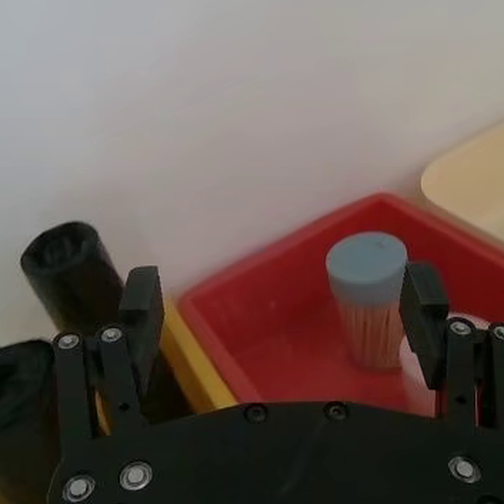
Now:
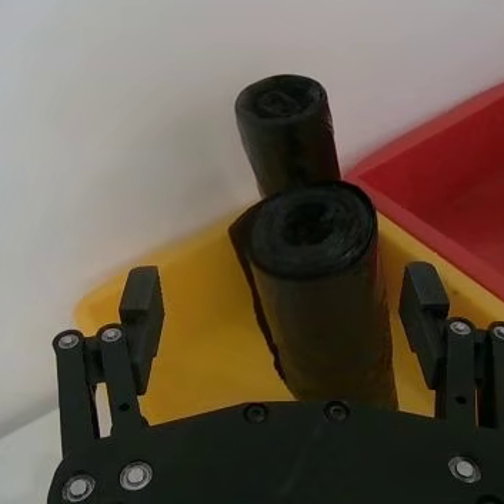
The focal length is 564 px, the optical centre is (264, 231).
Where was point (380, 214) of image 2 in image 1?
[194, 341]
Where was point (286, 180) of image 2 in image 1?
[65, 321]
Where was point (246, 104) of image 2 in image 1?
[32, 252]
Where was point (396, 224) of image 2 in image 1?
[206, 352]
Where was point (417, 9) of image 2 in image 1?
[238, 148]
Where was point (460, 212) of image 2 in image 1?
[309, 328]
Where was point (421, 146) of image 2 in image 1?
[261, 268]
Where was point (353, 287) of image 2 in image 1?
[15, 449]
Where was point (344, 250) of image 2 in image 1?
[6, 415]
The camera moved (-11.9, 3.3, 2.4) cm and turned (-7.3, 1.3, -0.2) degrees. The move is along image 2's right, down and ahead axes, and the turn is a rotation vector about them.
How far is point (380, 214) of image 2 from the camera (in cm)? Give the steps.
Same point in image 1: (194, 341)
Lens distortion: small
Without the rotation = (194, 341) rotated by (7.3, -1.3, 0.2) degrees = (182, 268)
Shift in x = 182 − 380 = -198 px
Pixels from centre = 182 − 264 = -82 px
Depth = (focal length × move right − pixels from centre × move ahead) ÷ shift = (564 × (-11.9) − (-82) × 2.4) ÷ (-198) = (-6711.6 − (-196.8)) ÷ (-198) = -6514.8 ÷ (-198) = 32.9 cm
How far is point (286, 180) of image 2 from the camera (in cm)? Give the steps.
Same point in image 1: (65, 321)
Lens distortion: small
Without the rotation = (65, 321) rotated by (7.3, -1.3, 0.2) degrees = (53, 248)
Shift in x = 53 − 286 = -233 px
Pixels from centre = 53 − 264 = -211 px
Depth = (focal length × move right − pixels from centre × move ahead) ÷ shift = (564 × (-11.9) − (-211) × 2.4) ÷ (-233) = (-6711.6 − (-506.4)) ÷ (-233) = -6205.2 ÷ (-233) = 26.6 cm
